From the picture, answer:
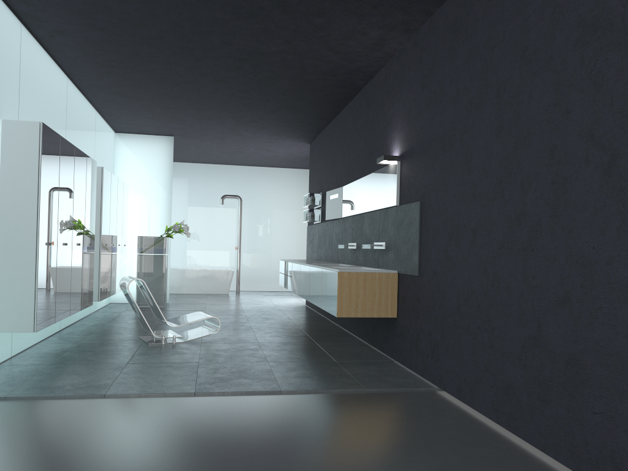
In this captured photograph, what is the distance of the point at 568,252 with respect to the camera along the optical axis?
3.40 meters

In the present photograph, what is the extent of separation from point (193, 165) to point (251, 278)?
12.3 feet

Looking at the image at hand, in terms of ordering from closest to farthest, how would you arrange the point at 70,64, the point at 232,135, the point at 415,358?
the point at 415,358
the point at 70,64
the point at 232,135

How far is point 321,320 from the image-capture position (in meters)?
10.1

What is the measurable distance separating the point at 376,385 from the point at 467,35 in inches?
132

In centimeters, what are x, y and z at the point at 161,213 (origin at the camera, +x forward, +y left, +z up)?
(1220, 342, 75)

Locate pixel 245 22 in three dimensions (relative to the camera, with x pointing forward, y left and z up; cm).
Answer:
(600, 75, 247)

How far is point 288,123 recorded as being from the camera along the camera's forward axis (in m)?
10.8

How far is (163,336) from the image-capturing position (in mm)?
7254

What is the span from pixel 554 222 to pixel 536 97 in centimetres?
91

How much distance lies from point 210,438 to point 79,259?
4629 mm

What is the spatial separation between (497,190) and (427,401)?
1963 millimetres

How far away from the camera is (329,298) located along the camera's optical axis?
6740 mm

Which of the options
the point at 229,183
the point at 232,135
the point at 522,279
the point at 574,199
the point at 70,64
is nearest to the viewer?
the point at 574,199

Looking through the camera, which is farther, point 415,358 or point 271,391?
point 415,358

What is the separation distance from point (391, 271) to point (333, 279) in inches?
27.2

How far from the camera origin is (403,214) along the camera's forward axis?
631 cm

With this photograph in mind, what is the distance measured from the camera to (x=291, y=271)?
33.1 feet

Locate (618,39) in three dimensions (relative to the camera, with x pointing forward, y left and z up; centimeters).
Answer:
(302, -169, 116)

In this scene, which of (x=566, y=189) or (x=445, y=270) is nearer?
(x=566, y=189)

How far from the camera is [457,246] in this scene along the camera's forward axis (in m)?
4.95

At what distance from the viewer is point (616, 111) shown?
3023 mm

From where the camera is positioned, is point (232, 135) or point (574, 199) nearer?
point (574, 199)
